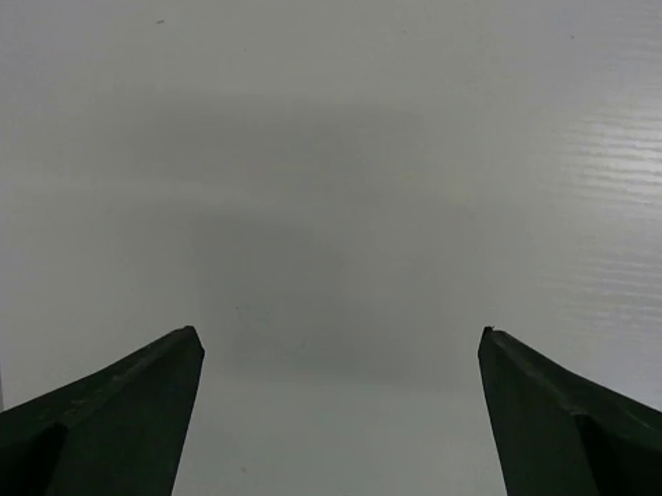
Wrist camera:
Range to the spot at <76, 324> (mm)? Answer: roughly 326 millimetres
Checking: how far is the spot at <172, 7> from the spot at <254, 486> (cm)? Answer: roughly 26 centimetres
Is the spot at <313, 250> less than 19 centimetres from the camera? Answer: no
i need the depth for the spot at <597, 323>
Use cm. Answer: roughly 24 centimetres
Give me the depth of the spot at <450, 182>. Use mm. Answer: roughly 247 millimetres
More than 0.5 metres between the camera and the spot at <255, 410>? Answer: no
